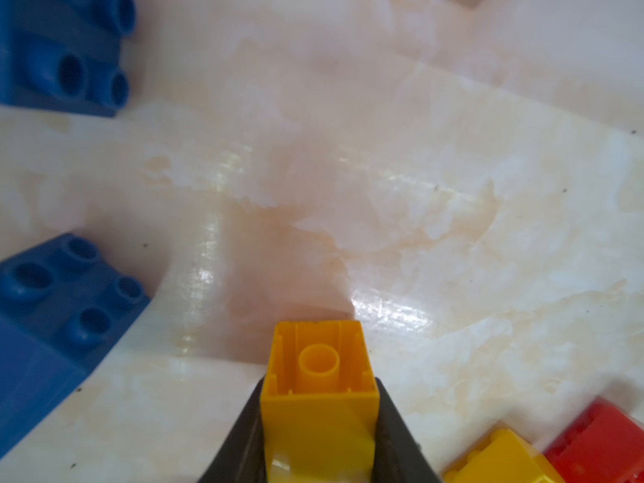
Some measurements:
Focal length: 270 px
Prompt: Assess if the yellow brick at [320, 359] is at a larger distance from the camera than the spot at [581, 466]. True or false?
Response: false

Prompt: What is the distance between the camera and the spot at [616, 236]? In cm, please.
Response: roughly 10.9 cm

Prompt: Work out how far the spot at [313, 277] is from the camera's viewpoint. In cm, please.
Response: roughly 9.8 cm

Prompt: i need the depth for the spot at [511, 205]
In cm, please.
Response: roughly 9.9 cm

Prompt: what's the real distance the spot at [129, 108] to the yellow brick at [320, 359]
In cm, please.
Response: roughly 8.9 cm

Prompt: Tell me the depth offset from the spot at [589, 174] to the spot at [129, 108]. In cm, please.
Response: roughly -2.4 cm

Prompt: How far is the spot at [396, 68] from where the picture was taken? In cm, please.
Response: roughly 8.0 cm

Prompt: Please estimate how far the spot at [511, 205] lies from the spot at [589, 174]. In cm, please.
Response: roughly 3.0 cm

